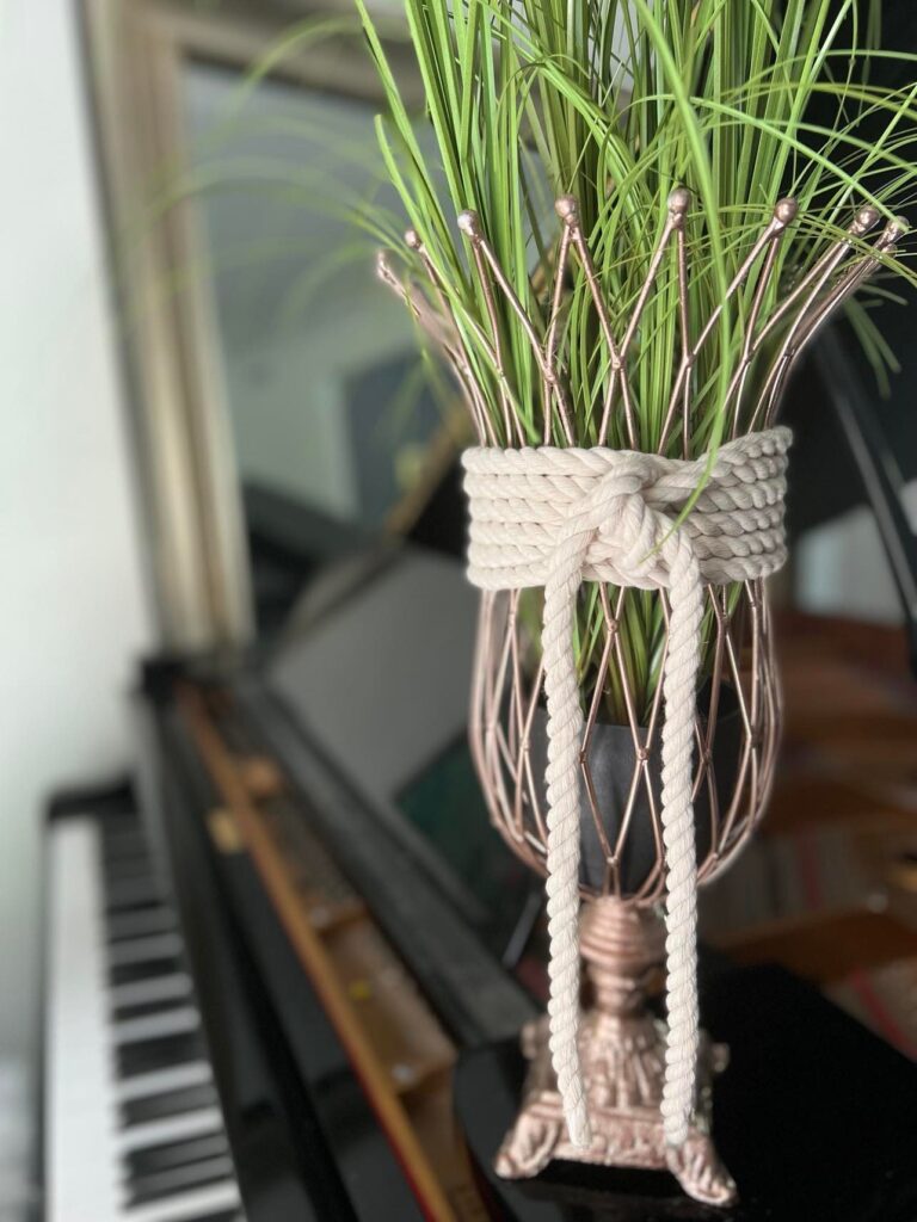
From the copper wire vase @ column 634, row 730 to the spot at pixel column 896, row 974 it is 335 mm.
Seen from the camera, the white cotton rope @ column 623, row 550 lies at a depth of 502 mm.
The range from the camera to the black plastic pot is 552 mm.
distance from the vase pedestal foot @ column 619, row 1071 to the white piano key @ column 183, row 1178 is roughly 381 mm
The distance from the camera to the copper wire vase @ column 634, row 730 comes out to 534 mm.
Measured in 3D, the distance from the white cotton rope @ column 623, row 550 to the black plastic pot @ column 617, row 790 is 108 mm.
The depth at the white piano key @ column 183, row 1178 is 838 mm.
The distance from the camera to the vase pedestal foot comes out to 585 mm.
